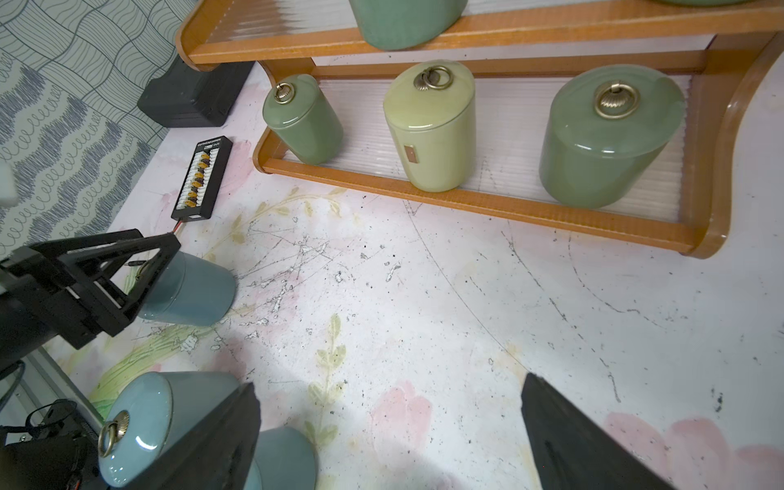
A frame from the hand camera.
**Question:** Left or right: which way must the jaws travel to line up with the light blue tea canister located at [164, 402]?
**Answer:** left

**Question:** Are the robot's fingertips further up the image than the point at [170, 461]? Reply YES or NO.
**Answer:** YES

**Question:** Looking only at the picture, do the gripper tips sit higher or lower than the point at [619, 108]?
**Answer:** lower

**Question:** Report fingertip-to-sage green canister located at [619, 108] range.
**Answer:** 21.0 cm

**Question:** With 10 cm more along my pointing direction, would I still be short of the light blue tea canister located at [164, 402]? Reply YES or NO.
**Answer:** NO

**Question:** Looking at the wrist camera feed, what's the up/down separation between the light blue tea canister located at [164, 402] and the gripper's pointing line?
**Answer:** down by 13.1 cm

